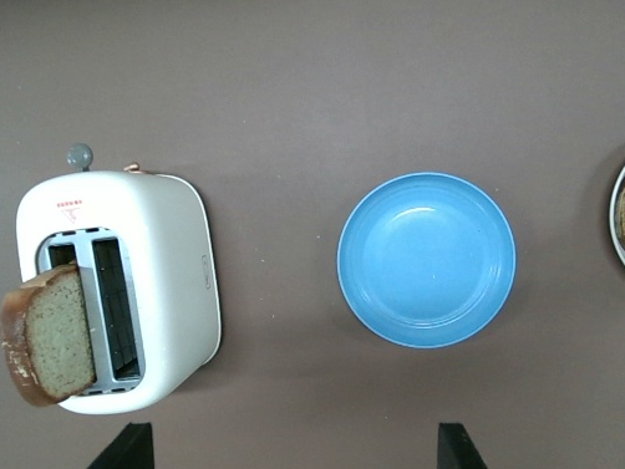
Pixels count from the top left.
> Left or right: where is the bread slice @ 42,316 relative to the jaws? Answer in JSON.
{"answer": "left"}
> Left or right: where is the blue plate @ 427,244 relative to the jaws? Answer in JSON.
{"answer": "right"}
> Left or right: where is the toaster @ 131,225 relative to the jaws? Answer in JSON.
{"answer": "left"}
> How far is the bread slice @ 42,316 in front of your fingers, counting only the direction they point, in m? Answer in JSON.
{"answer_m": 0.211}
